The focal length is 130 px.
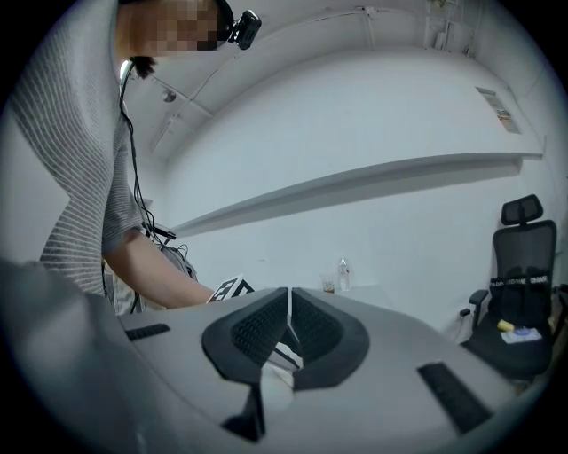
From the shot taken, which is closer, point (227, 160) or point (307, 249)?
point (307, 249)

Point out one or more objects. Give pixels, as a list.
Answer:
- white case [281,358]

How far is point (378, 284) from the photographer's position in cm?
71.5

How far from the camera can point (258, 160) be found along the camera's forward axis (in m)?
0.998

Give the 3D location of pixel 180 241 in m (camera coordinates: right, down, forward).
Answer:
(-1.731, 0.286, 1.823)

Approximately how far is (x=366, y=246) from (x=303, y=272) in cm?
47.9

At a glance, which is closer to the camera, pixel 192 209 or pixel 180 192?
pixel 192 209

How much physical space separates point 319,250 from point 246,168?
883 mm

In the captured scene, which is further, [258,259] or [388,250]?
[258,259]

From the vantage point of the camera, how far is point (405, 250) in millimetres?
658

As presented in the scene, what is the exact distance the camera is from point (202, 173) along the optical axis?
4.457ft

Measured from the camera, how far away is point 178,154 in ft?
6.061

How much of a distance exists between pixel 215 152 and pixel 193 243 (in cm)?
122.9

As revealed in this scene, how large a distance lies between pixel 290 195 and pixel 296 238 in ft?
1.078

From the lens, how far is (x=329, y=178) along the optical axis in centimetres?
79.3

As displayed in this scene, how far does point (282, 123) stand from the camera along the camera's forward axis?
3.059 ft

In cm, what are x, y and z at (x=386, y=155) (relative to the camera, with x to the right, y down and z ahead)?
(57.0, -39.4, 61.2)

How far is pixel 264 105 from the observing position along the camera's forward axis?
104.7 cm
